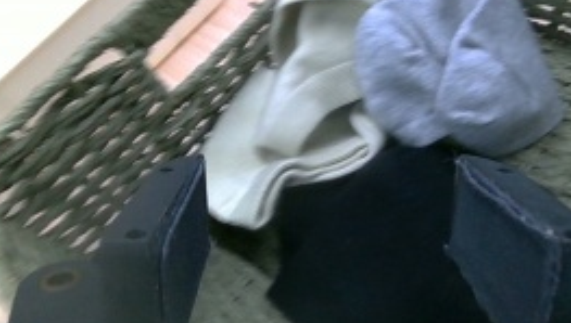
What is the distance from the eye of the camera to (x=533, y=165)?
0.224 m

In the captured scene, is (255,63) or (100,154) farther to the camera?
(255,63)

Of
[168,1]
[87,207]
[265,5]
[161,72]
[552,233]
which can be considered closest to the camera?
[552,233]

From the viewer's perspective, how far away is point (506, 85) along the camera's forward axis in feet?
0.637

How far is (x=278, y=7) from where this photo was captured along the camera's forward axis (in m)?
0.205

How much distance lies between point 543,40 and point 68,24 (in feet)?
0.863

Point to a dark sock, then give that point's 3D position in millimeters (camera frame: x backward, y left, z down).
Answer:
[372,267], at (-189, -35, 43)

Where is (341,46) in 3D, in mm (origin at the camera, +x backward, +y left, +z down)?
(-205, -25, -50)

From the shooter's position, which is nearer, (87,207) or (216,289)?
(87,207)

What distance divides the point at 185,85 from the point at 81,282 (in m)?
0.162

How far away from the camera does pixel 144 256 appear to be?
6.8 cm

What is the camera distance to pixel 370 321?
0.185 m

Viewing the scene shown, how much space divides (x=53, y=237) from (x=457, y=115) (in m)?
0.178

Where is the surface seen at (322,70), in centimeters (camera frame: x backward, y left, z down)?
(-20.7, -1.6, -4.0)

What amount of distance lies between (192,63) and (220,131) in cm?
11.1

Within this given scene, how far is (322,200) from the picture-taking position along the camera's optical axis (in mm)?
205

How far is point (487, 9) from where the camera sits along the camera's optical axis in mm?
191

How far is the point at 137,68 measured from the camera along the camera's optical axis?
192 millimetres
